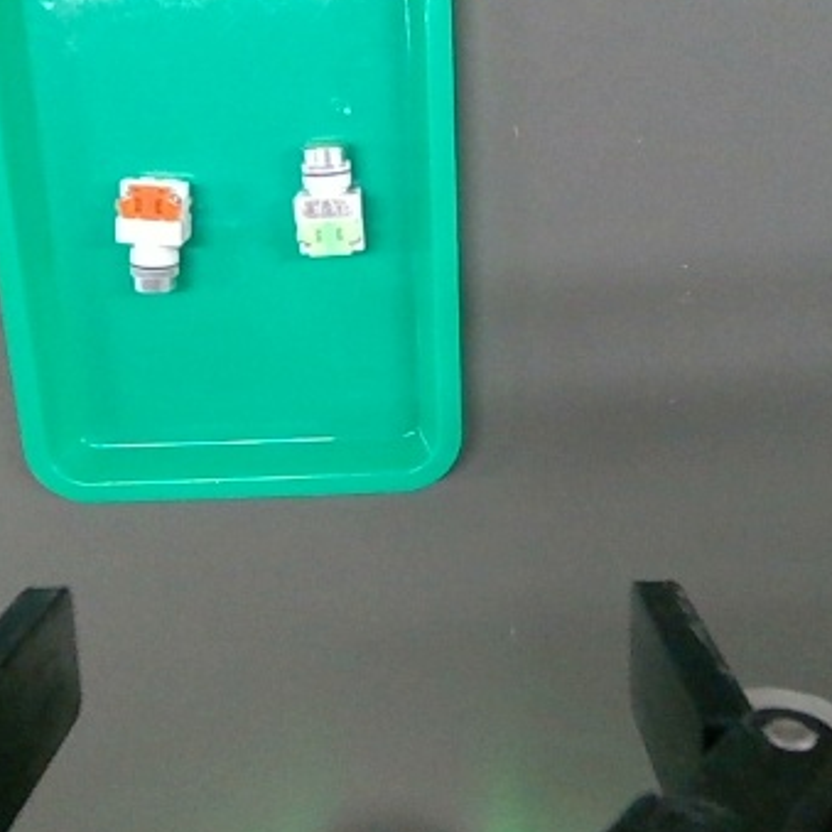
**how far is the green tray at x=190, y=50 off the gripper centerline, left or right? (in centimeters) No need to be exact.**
left 12

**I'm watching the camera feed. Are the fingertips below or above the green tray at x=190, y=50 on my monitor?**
below

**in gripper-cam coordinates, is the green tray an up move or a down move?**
up

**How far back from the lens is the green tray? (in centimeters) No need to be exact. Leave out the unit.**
54

